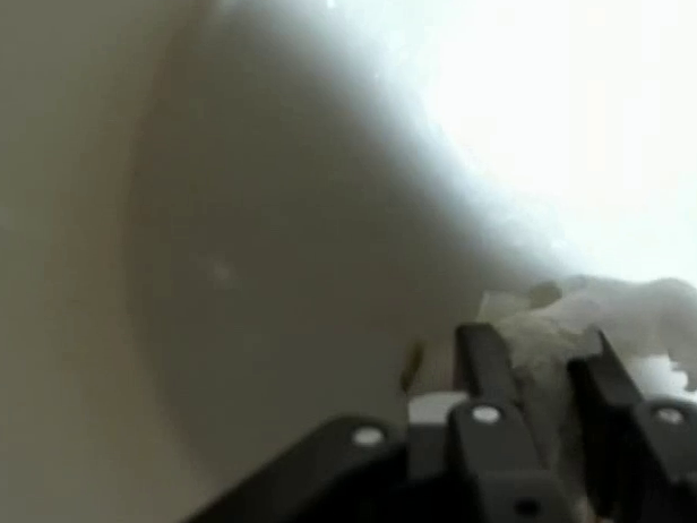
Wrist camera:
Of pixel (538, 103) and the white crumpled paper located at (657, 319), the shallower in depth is the white crumpled paper located at (657, 319).
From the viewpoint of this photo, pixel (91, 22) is 0.154 m away.
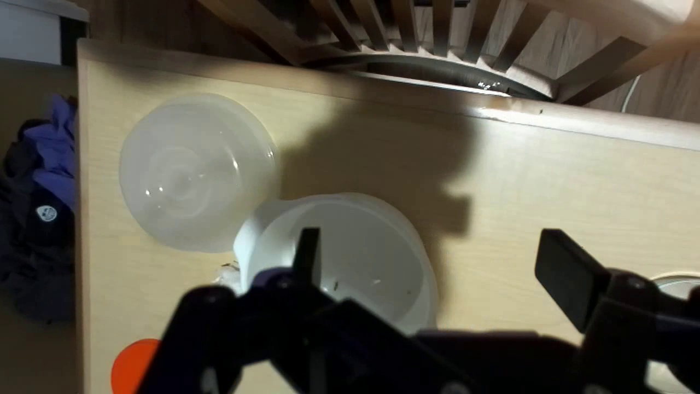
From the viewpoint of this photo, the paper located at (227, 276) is 0.527 m away.
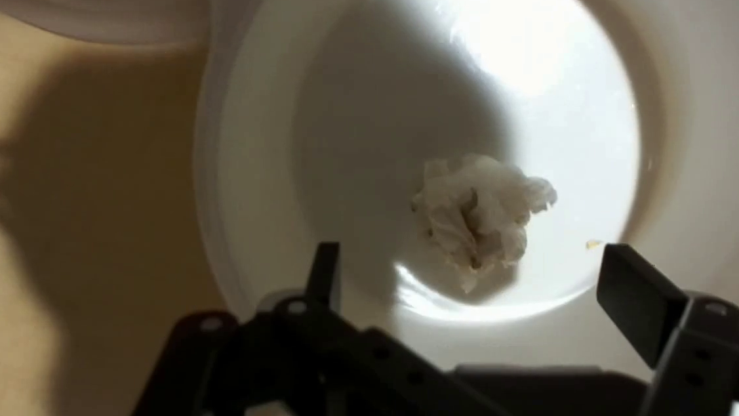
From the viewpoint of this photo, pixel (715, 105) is 0.200 m away.
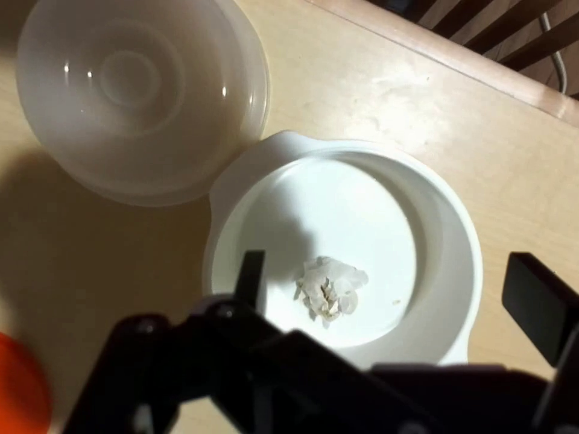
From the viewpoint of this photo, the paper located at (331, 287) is 0.407 m away.
